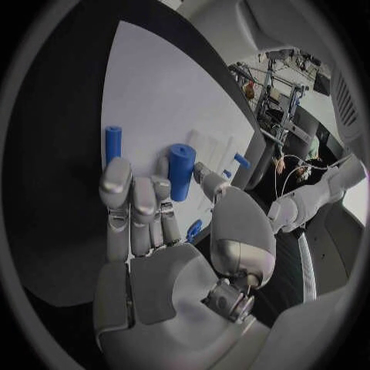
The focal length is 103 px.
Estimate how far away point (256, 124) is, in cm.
27.1
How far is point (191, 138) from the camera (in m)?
0.14
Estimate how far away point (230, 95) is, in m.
0.14
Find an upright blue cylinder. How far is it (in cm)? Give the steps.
Location: (181, 170)
Opposite edges: (169, 171), (192, 174)
Size in pixels = sqrt((192 - 169)^2 + (174 - 171)^2) = 23 px
True size: about 3.0 cm
Distance = focal length * true size / size in pixels = 103 * 3.0 / 23 = 13.4 cm
